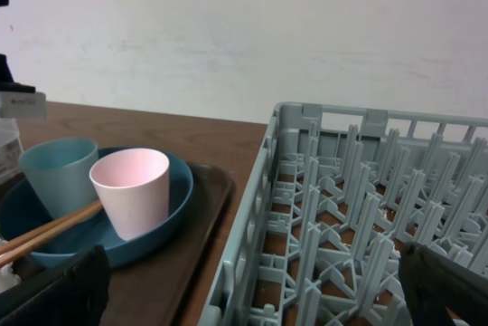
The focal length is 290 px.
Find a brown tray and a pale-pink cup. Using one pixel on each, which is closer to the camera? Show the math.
Brown tray: pixel (148, 284), depth ≈ 28.2 cm
Pale-pink cup: pixel (130, 173), depth ≈ 32.4 cm
Depths: 28.2 < 32.4
Closer: brown tray
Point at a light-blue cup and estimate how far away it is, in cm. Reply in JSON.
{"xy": [54, 159], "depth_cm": 33.5}
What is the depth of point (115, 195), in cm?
26.8
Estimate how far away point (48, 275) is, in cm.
7.2
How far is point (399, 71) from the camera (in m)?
0.523
